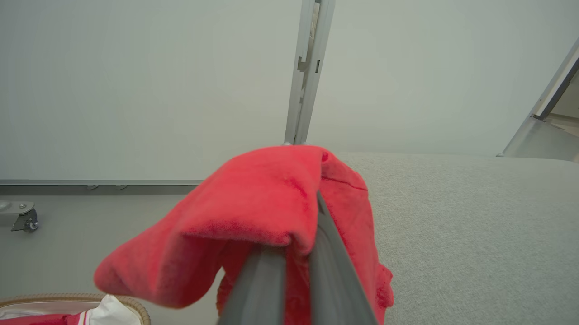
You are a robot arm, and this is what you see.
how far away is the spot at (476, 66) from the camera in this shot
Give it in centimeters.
72.5
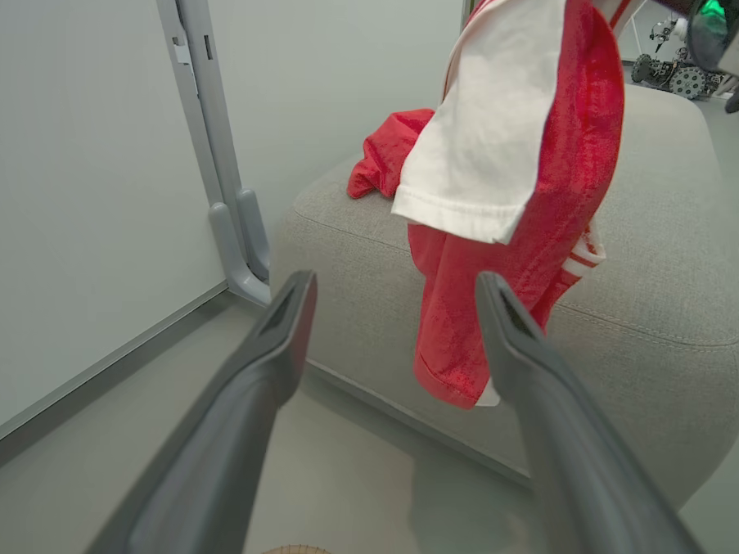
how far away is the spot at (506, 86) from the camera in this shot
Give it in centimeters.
17.0
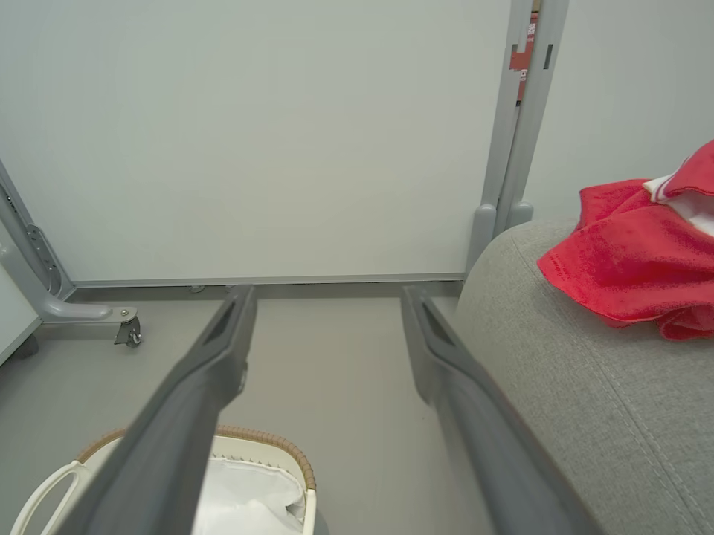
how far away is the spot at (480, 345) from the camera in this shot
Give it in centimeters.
42.4
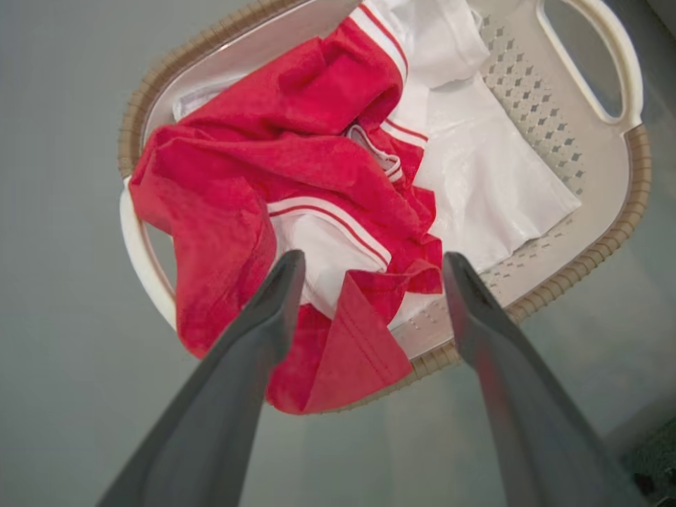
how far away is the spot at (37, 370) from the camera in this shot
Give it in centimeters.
34.5
